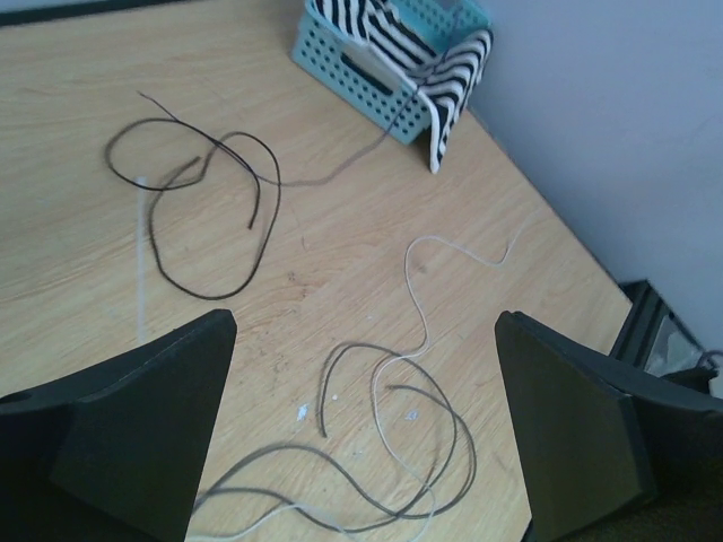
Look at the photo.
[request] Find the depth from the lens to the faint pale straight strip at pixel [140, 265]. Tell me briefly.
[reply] Looks like 38.0 centimetres.
